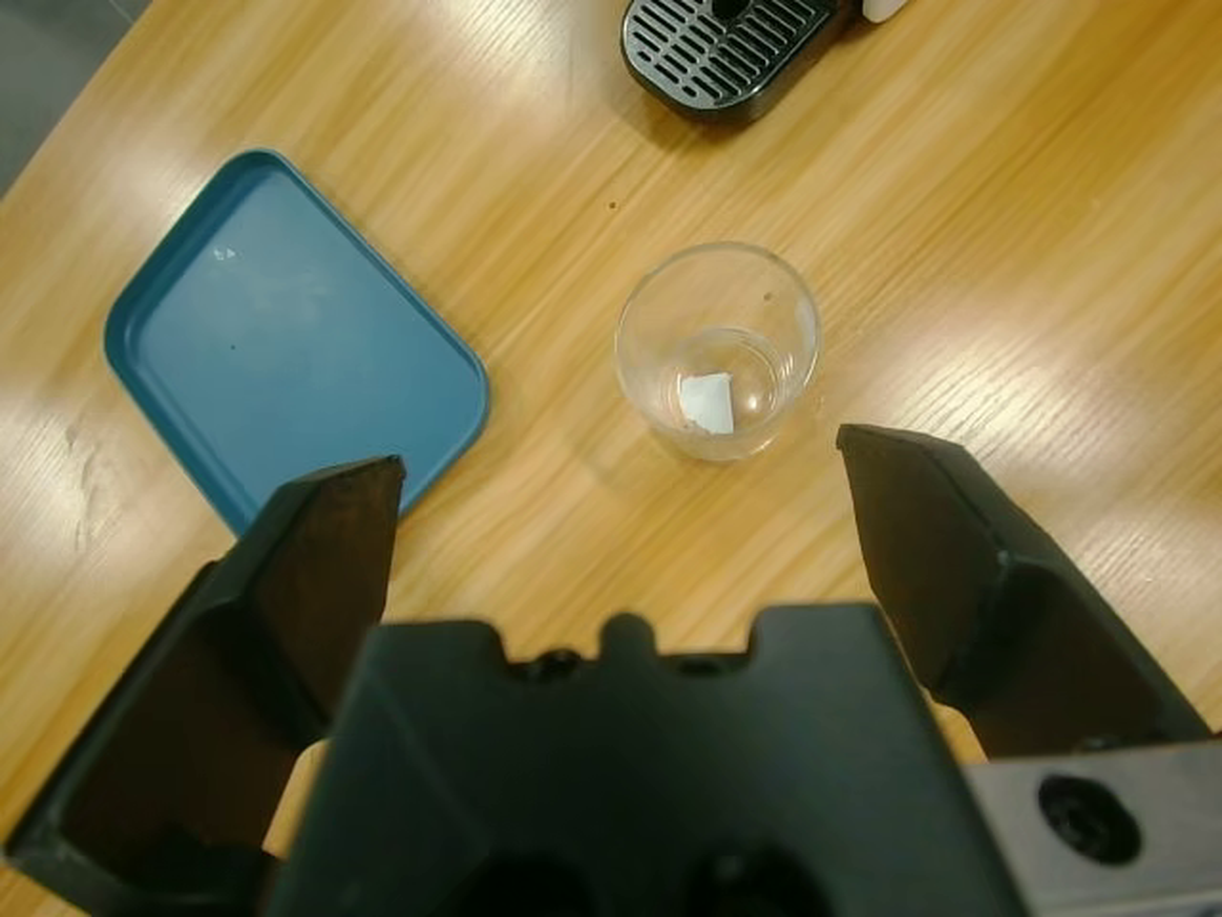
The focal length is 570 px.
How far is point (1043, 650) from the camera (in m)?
0.071
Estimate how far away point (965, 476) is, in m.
0.086
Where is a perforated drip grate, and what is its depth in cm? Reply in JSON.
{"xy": [711, 62], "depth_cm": 26.6}
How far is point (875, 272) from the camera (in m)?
0.270
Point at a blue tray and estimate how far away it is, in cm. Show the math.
Pixel: (273, 348)
Edge pixels: (184, 465), (389, 265)
Size in pixels = √((389 − 184)² + (465 − 265)²) = 286 px
Actual size ≈ 17.3 cm
Distance = focal length × actual size ÷ size in pixels = 570 × 17.3 ÷ 286 = 34.5 cm
